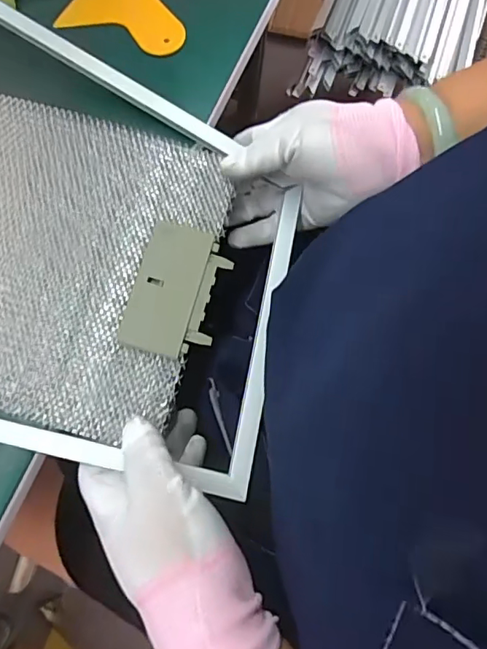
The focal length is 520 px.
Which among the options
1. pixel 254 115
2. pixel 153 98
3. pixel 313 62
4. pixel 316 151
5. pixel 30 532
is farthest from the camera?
pixel 254 115

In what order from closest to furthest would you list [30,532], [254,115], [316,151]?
1. [316,151]
2. [30,532]
3. [254,115]

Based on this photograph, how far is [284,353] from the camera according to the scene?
1.005 ft

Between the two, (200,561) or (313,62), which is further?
(313,62)

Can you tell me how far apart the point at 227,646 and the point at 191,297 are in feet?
0.58

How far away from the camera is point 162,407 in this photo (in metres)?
0.32

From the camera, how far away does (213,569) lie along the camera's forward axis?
26.4 centimetres

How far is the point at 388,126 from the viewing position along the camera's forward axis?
0.30m

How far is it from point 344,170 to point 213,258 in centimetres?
10.0

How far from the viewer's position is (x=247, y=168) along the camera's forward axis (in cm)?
33.0

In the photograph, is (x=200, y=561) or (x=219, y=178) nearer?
(x=200, y=561)

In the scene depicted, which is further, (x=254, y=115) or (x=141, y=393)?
(x=254, y=115)

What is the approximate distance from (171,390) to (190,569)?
0.10 m

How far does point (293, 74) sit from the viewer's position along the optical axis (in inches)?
44.99

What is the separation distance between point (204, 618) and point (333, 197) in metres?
0.24

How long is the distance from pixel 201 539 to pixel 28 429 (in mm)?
119

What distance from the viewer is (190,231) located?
0.34 m

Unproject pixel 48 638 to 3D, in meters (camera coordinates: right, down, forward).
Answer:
(-0.346, 0.536, 0.985)

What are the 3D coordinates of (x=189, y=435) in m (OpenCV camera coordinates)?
(-0.037, 0.069, 0.349)

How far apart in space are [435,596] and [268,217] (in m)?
0.28

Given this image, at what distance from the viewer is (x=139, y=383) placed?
1.068 ft

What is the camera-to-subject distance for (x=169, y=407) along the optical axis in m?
0.32

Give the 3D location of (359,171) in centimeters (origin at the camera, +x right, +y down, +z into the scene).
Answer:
(7.0, -9.5, 31.0)
